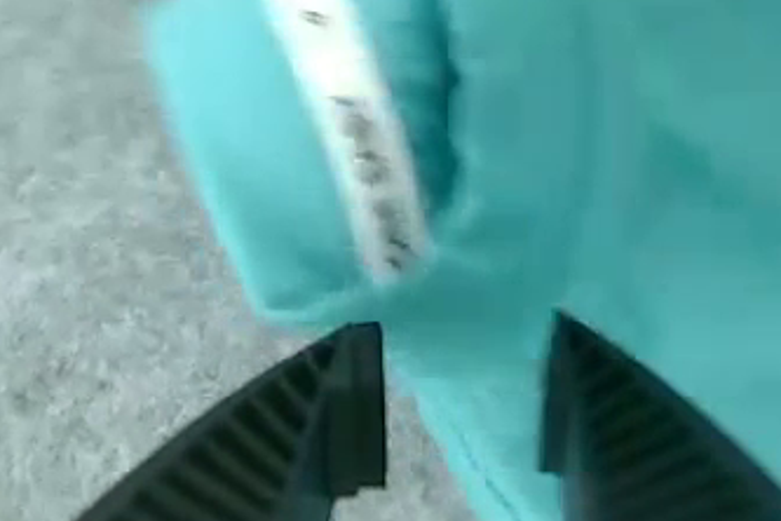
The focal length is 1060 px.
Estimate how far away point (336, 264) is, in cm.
14.8
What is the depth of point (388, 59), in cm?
14.9
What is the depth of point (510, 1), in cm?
14.6
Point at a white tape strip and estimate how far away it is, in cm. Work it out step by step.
Pixel: (343, 111)
Endpoints: (314, 118), (390, 89)
Size in the image = √((390 - 314)² + (118 - 89)²) = 81 px
True size ≈ 1.1 cm
Distance from the camera = focal length × true size / size in the image = 1060 × 1.1 / 81 = 14.4 cm
